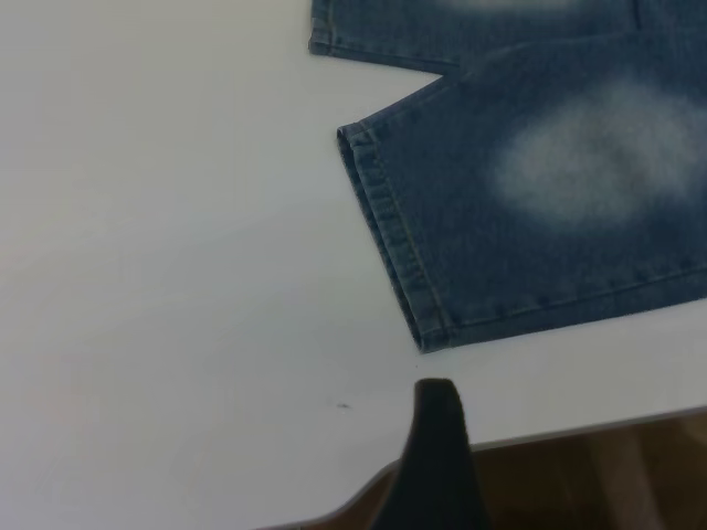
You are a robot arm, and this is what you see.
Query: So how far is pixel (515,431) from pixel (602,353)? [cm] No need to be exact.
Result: I get 7 cm.
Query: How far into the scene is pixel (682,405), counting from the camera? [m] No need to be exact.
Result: About 0.38 m.
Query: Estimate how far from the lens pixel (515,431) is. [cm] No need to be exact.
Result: The camera is 38 cm from pixel (515,431).
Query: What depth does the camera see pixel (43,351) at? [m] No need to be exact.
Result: It's roughly 0.43 m from the lens.
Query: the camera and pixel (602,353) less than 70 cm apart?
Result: yes
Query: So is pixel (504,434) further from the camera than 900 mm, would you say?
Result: no
